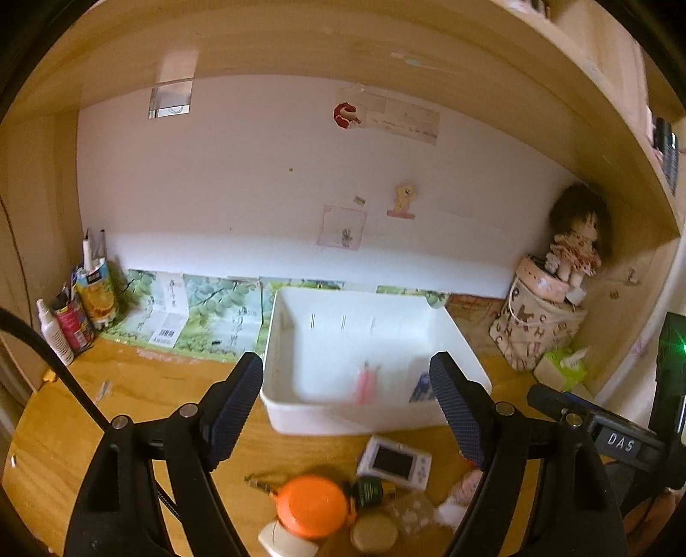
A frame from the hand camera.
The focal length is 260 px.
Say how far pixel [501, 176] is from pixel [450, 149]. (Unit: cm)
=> About 12 cm
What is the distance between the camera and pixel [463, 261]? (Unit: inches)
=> About 19 in
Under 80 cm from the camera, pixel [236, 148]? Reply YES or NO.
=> YES
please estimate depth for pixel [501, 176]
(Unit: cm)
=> About 39 cm
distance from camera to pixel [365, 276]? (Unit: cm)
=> About 47 cm
